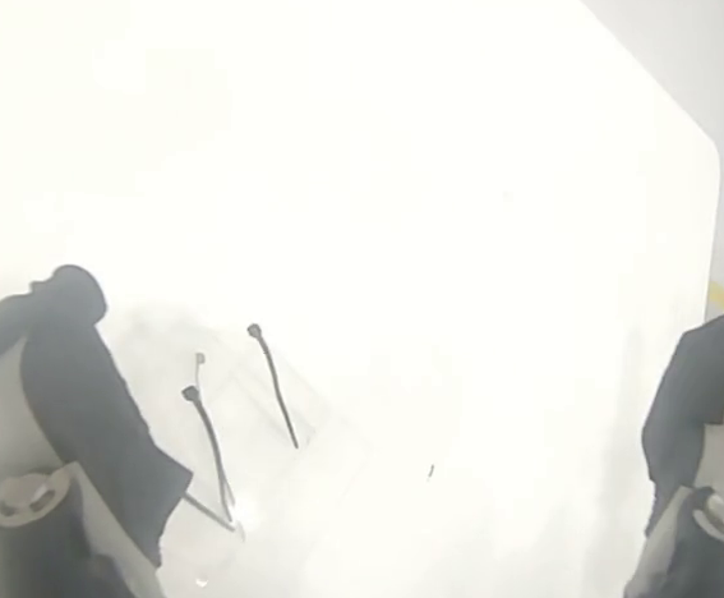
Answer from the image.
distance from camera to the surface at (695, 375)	10.2 centimeters
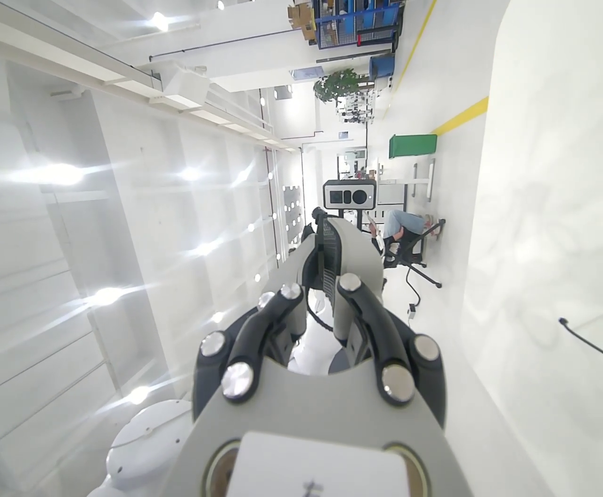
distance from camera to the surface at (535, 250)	25.1 centimeters
